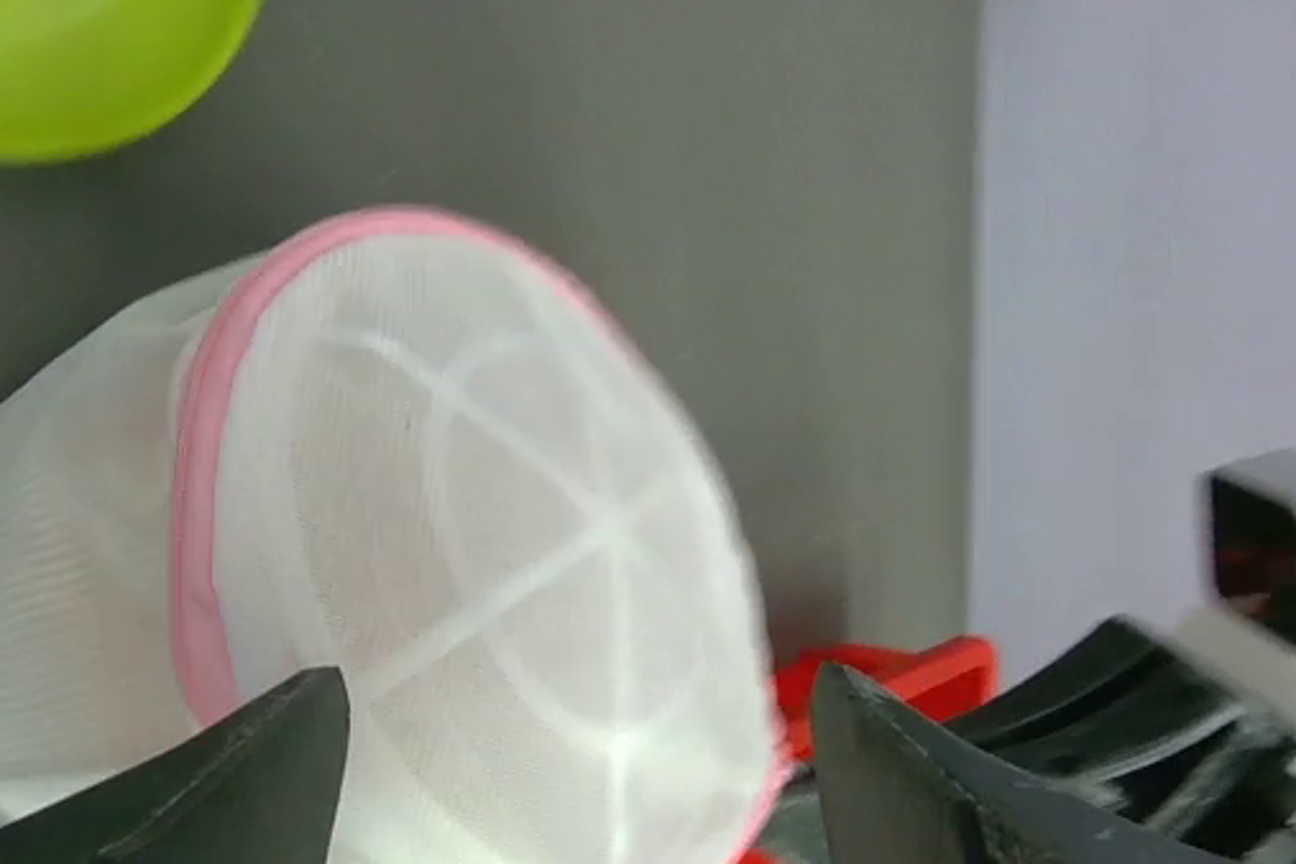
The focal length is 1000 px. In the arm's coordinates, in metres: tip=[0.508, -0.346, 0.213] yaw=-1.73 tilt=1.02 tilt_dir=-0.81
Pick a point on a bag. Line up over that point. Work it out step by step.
Bag: pixel (428, 589)
Spot straight below the gripper: (401, 648)
Offset right in the image: about 0.009 m
Offset up in the image: about 0.009 m
Image right, in the arm's axes = (cos(yaw), sin(yaw)) = (cos(-1.73), sin(-1.73)) = (-0.159, -0.987)
Image up, in the arm's axes = (-sin(yaw), cos(yaw)) = (0.987, -0.159)
Move = offset right * image right + offset up * image up = 0.009 * (-0.159, -0.987) + 0.009 * (0.987, -0.159) = (0.007, -0.010) m
Target = tip + move = (0.508, -0.346) + (0.007, -0.010) = (0.515, -0.356) m
Length of the move = sqrt(0.007^2 + (-0.010)^2) = 0.012 m
Lined up before the move (within 0.02 m)? 0.012 < 0.02, so yes
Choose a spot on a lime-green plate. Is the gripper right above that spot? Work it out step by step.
Lime-green plate: pixel (19, 39)
Spot straight below the gripper: (401, 648)
Offset right in the image: about -0.024 m
Offset up in the image: about 0.135 m
Image right, in the arm's axes = (cos(yaw), sin(yaw)) = (cos(-1.73), sin(-1.73)) = (-0.159, -0.987)
Image up, in the arm's axes = (-sin(yaw), cos(yaw)) = (0.987, -0.159)
Move = offset right * image right + offset up * image up = -0.024 * (-0.159, -0.987) + 0.135 * (0.987, -0.159) = (0.137, 0.002) m
Target = tip + move = (0.508, -0.346) + (0.137, 0.002) = (0.645, -0.344) m
Length of the move = sqrt(0.137^2 + 0.002^2) = 0.137 m
Lined up (within 0.02 m)? 0.137 >= 0.02, so no
